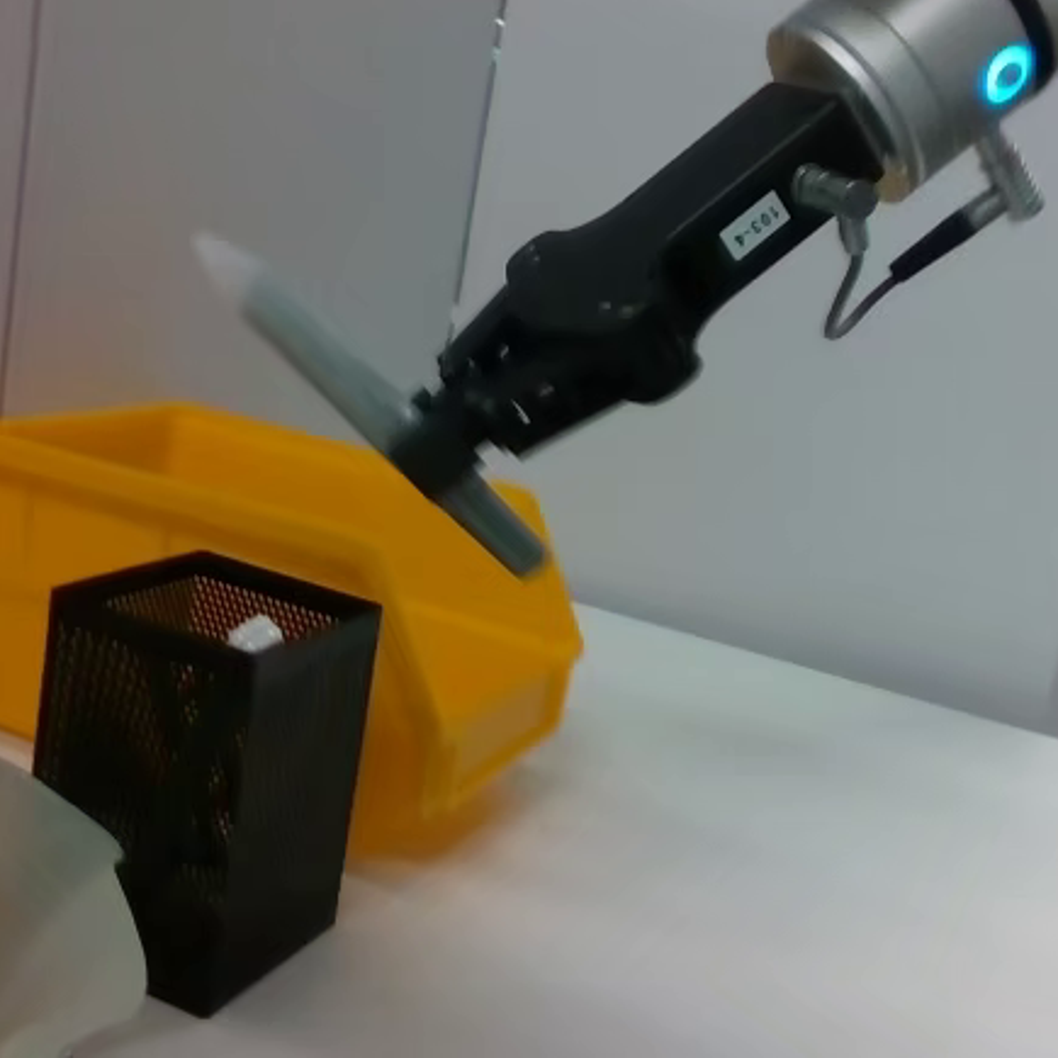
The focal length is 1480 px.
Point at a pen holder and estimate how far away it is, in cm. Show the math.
Location: (195, 798)
Opposite edges: (155, 999), (224, 557)
Size in the image = sqrt((224 - 155)**2 + (999 - 557)**2) = 447 px
True size ~ 13.6 cm
Depth = focal length * true size / size in the image = 1480 * 13.6 / 447 = 45.0 cm
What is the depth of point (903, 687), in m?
0.894
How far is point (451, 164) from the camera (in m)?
0.900
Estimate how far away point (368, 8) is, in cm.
76.8
